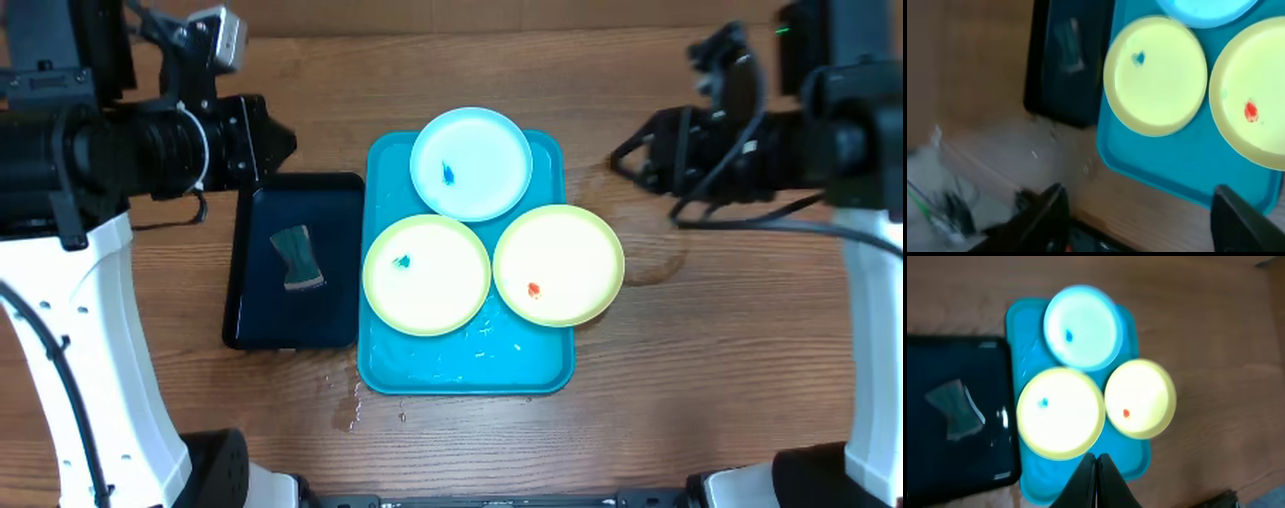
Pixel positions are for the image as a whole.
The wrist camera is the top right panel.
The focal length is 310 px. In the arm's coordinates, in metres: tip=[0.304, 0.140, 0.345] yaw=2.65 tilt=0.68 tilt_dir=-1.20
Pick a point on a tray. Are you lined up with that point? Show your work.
Tray: pixel (1150, 154)
Where the gripper would land if it went straight down: (1281, 115)
Error right in the picture ≈ -0.197 m
Error up in the picture ≈ -0.076 m
Picture right, in the arm's axes = (cos(yaw), sin(yaw)) = (cos(2.65), sin(2.65)) = (-0.882, 0.472)
Picture up, in the arm's axes = (-sin(yaw), cos(yaw)) = (-0.472, -0.882)
Move = error right × picture right + error up × picture up = -0.197 × (-0.882, 0.472) + (-0.076) × (-0.472, -0.882) = (0.210, -0.026) m
New position = tip + move = (0.304, 0.140) + (0.210, -0.026) = (0.514, 0.114) m
Length of the move = √(0.210² + (-0.026)²) = 0.212 m
Lined up (within 0.02 m)? 0.212 ≥ 0.02, so no
